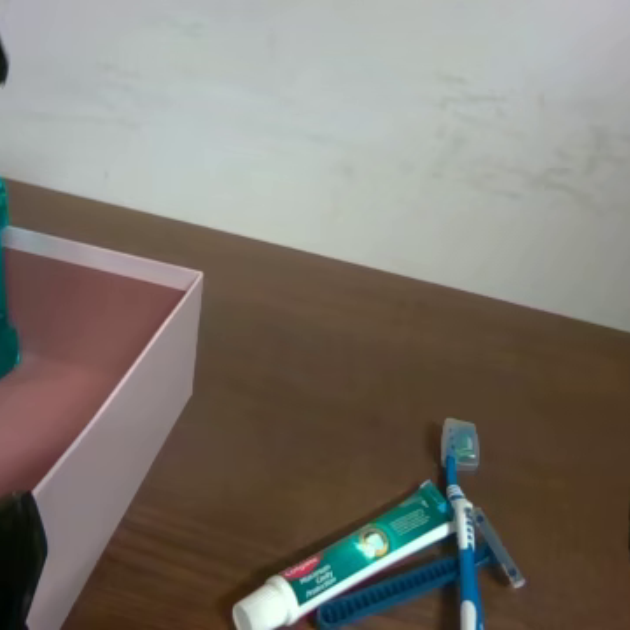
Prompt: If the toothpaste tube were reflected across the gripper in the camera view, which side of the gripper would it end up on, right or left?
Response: left

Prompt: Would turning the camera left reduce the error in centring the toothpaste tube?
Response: no

